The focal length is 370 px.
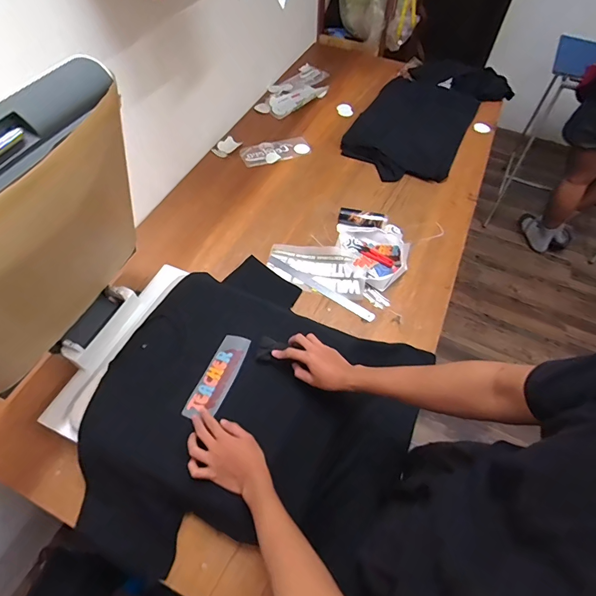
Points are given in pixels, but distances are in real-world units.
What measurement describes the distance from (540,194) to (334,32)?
158.3 cm

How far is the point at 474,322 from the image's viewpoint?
1838mm

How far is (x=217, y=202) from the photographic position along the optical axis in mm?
1144

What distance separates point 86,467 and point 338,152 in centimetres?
115.7

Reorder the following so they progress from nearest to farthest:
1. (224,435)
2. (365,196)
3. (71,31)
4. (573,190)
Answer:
(224,435) → (71,31) → (365,196) → (573,190)

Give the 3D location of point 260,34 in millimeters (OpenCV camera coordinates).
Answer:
(-154, -1066, 1494)

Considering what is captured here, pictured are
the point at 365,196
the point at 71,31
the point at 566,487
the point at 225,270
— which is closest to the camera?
the point at 566,487

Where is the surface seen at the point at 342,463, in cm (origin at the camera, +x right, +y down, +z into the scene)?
(8.9, 32.9, 73.5)

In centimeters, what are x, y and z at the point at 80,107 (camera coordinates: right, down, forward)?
(-29.0, -25.4, 49.2)

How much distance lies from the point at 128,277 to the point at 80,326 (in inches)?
8.75

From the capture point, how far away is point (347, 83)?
1.44 meters

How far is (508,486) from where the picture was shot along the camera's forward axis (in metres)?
0.34

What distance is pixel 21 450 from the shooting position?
0.75 metres

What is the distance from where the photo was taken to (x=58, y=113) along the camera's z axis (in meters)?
0.47

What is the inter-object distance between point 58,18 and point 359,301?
87.4cm

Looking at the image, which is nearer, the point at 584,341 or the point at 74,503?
the point at 74,503

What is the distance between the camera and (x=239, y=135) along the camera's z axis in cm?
143.4

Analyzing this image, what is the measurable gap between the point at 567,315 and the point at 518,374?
73.15 inches

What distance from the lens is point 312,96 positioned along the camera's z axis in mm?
1459

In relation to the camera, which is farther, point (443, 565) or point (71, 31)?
point (71, 31)

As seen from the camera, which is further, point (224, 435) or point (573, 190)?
point (573, 190)

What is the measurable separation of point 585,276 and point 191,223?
217.5cm

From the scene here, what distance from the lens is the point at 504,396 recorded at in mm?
456
